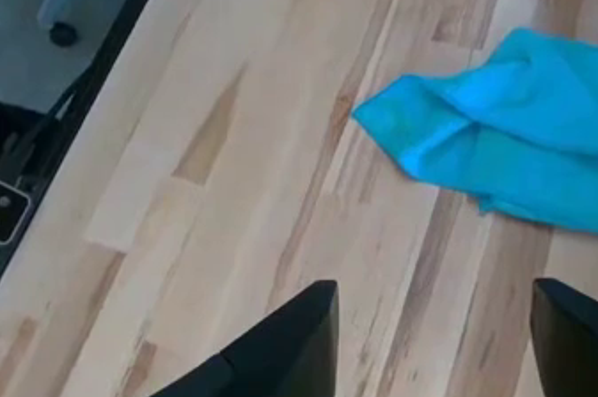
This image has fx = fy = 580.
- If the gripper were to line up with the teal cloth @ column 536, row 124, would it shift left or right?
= right
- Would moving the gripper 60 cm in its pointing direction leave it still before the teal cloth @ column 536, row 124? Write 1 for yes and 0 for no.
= 0
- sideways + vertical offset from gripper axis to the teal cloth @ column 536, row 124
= right 9.7 cm and down 3.7 cm
